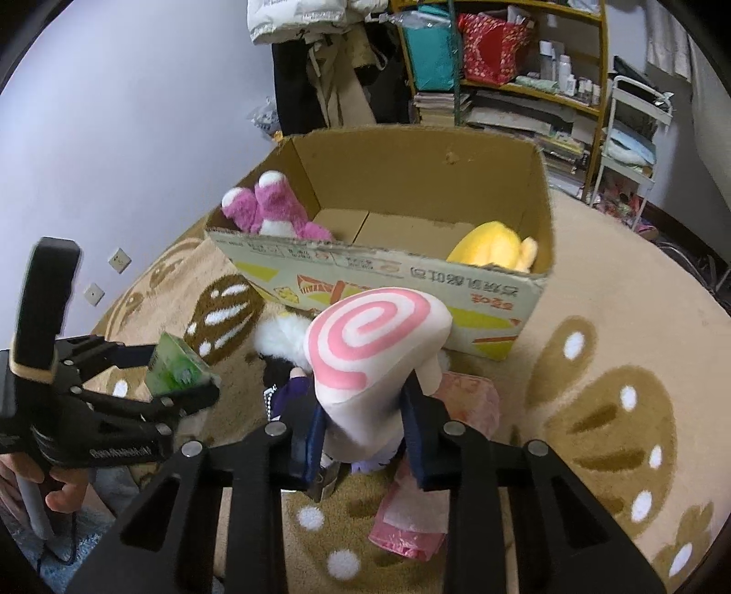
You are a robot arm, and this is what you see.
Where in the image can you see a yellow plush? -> column 494, row 247
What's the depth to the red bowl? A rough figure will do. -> This image doesn't seem to have a red bowl in it.
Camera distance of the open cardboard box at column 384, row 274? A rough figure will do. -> 16 centimetres
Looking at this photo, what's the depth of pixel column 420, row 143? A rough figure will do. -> 22 centimetres
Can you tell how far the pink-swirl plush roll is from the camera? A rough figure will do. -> 10 centimetres
